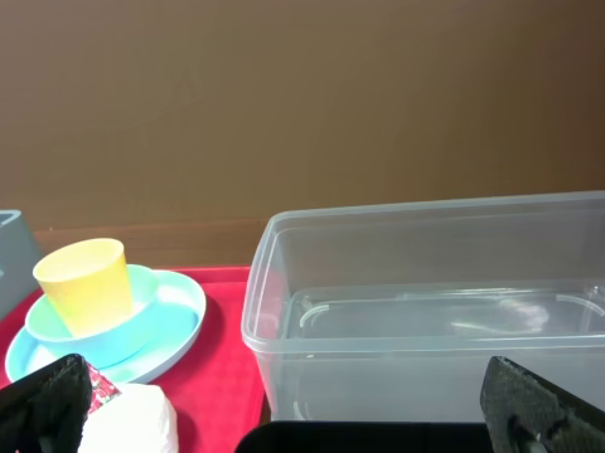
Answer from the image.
deeper of the point at [299, 430] and the point at [264, 150]	The point at [264, 150]
the point at [320, 388] distance to camera	24 cm
range to the point at [432, 59]	53 cm
the point at [289, 161] range from camera	60 cm
camera-to-point at [461, 67] distance	53 cm
straight-line distance the point at [461, 67] to the point at [498, 185]	18 cm
